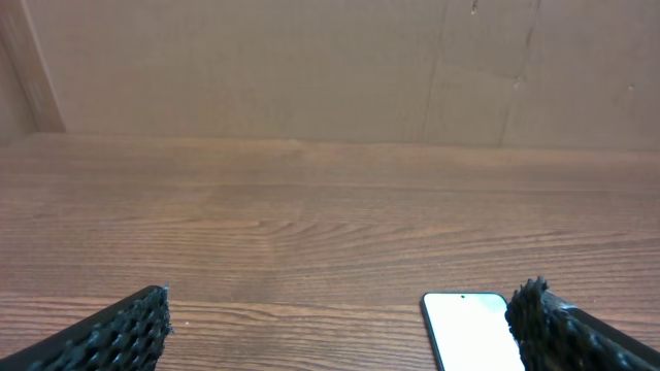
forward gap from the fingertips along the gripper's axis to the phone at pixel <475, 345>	112 millimeters
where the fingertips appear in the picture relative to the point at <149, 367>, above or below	Above
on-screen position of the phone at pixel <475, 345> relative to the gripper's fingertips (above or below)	Below
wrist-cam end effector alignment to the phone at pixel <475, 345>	Right 116 millimeters, down 159 millimeters
